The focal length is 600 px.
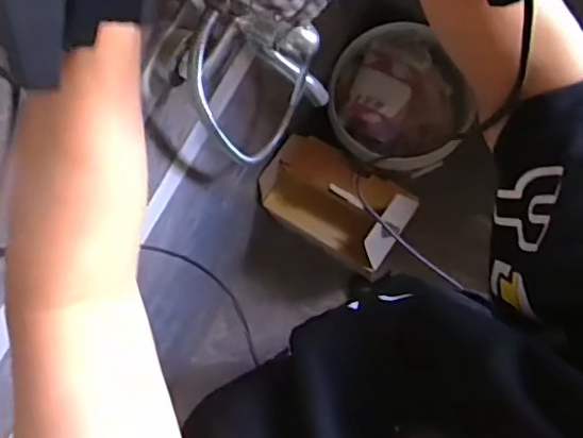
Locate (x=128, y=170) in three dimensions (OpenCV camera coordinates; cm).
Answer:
(-9.0, -2.7, 33.0)

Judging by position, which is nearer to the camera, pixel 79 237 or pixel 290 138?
pixel 79 237

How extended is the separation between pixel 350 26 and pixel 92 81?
1110 millimetres

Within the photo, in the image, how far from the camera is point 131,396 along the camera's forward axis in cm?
31.8

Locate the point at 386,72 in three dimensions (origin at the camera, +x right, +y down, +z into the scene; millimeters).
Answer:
(209, -321, 1311)

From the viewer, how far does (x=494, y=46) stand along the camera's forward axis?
343 mm

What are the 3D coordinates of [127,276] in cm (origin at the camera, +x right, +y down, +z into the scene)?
(-9.7, 3.4, 35.3)

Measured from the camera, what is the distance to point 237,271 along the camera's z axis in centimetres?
156.5

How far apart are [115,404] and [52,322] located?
0.053 metres

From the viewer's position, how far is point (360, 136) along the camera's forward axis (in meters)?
1.313

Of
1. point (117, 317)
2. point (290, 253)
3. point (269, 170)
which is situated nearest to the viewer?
point (117, 317)

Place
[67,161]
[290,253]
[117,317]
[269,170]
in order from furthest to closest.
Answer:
[290,253] > [269,170] > [117,317] > [67,161]

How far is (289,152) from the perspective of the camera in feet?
4.523

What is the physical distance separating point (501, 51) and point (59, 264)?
271 millimetres

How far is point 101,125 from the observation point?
0.301 meters

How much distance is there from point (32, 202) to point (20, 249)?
28 millimetres

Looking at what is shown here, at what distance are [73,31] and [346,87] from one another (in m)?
1.121

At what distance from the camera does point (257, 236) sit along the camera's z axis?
1.573 metres

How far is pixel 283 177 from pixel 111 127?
108.0 cm

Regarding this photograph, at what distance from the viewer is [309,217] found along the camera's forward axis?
133.5 centimetres

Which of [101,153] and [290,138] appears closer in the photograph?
[101,153]

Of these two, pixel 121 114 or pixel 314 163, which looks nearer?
pixel 121 114

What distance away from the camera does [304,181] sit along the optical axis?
135.8cm
